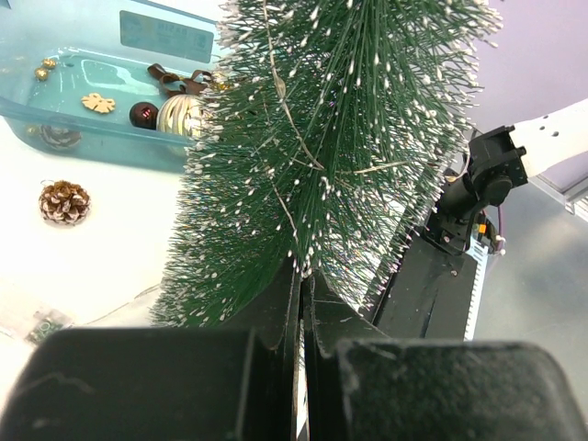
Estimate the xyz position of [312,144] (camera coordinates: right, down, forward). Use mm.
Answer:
(5, -28, 134)

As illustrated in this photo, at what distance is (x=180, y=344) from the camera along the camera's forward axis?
0.108 feet

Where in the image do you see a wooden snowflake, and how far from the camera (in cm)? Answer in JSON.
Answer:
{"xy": [96, 102], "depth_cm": 45.3}

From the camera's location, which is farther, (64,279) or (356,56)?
(64,279)

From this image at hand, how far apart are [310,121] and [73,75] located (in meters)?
0.475

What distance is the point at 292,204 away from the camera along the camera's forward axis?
0.146 meters

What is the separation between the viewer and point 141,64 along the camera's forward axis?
519 millimetres

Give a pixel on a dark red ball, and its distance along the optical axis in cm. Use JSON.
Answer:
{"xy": [142, 114], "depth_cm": 43.7}

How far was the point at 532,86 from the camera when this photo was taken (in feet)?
2.333

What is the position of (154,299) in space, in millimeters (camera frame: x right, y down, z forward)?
(-143, 78, 354)

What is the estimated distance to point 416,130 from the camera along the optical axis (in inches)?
5.32

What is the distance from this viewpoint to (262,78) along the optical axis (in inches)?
5.16

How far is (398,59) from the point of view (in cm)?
12.0

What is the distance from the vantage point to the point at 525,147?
47.1 centimetres

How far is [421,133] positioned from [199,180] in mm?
95

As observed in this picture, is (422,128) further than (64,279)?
No

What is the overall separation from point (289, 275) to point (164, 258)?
297 millimetres

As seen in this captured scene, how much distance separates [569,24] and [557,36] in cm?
2.2

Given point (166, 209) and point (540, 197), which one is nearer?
point (166, 209)
